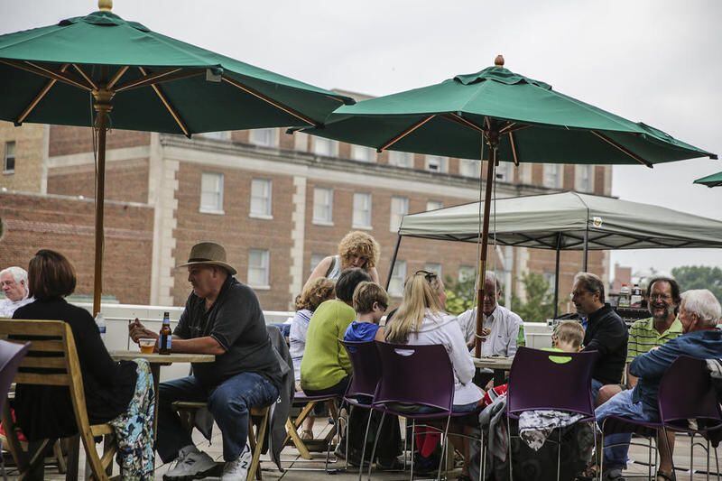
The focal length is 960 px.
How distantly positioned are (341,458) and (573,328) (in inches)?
95.1

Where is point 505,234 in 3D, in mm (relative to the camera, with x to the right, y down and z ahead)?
(2157, -94, 14266)

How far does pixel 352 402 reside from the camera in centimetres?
718

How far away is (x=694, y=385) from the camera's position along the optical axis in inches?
258

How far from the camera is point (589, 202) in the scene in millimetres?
11703

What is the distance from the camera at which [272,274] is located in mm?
50312

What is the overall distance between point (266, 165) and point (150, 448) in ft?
147

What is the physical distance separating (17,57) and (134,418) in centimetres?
221

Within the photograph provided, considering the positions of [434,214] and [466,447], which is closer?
[466,447]

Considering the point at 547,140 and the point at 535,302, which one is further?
the point at 535,302

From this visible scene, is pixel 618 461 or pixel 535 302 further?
pixel 535 302

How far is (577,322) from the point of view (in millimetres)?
7164

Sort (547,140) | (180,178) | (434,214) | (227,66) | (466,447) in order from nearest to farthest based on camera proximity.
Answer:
(227,66), (466,447), (547,140), (434,214), (180,178)

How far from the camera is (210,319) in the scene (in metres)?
6.62

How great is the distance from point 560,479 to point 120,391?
311 cm

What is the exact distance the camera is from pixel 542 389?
634cm

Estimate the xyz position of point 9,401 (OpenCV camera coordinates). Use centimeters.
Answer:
(-212, 97, 577)

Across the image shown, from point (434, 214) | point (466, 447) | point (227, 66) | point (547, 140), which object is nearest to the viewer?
point (227, 66)

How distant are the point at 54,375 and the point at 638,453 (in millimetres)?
6296

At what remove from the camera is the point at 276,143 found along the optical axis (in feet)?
167

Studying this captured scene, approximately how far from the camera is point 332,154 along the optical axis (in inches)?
2092

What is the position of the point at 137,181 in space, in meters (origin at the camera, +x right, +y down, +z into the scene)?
(-11.28, -2.96, 48.41)

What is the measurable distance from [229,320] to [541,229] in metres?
6.36
